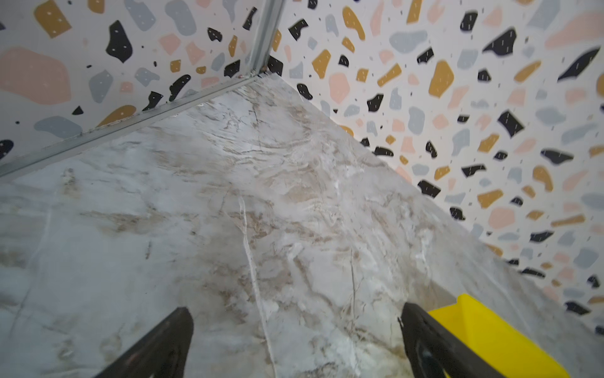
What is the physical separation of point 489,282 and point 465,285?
0.09m

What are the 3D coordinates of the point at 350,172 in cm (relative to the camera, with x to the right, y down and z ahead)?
(10.1, -4.2, 41.2)

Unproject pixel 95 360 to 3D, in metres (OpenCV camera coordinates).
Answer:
(-0.142, 0.107, 0.148)

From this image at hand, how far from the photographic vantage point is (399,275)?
1.054 ft

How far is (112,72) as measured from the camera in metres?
0.26

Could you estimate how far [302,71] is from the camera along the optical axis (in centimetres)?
48.6

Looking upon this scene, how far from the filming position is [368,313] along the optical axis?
263mm

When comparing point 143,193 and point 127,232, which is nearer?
point 127,232

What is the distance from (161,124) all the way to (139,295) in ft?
0.65

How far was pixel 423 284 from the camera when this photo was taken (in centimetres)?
33.5

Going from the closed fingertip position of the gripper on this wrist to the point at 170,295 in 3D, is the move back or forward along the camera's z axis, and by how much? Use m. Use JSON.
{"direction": "forward", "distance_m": 0.091}

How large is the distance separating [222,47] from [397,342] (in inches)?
20.33

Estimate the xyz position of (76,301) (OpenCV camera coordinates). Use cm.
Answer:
(-16.7, 7.4, 15.9)

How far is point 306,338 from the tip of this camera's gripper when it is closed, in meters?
0.15

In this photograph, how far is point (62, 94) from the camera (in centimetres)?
23.5

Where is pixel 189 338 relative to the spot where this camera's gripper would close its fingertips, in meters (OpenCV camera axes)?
(-0.048, 0.008, -0.002)

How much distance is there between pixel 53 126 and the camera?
244 mm

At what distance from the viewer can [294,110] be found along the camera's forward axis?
443 millimetres

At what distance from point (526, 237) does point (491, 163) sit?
8.67 inches

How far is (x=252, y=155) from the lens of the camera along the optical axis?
321mm

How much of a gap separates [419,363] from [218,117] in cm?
34.9

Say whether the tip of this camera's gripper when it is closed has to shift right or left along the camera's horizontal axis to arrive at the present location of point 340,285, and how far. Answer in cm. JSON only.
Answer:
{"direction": "right", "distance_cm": 5.2}

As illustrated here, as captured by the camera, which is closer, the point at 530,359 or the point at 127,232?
the point at 127,232

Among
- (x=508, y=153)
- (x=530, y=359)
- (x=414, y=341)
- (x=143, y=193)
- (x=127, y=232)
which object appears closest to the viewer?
(x=414, y=341)

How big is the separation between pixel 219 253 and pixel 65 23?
10.07 inches

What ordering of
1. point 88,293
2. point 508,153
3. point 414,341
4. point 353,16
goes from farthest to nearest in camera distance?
1. point 508,153
2. point 353,16
3. point 88,293
4. point 414,341
